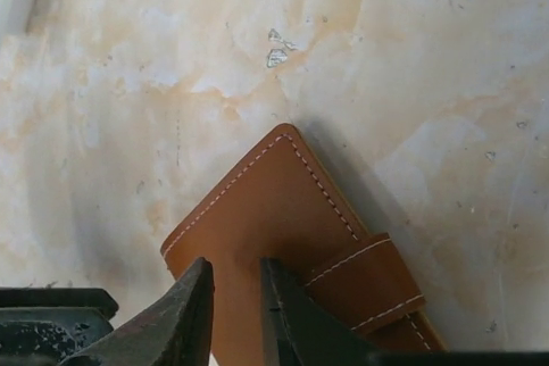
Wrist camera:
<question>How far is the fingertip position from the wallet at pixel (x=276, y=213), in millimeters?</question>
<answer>20</answer>
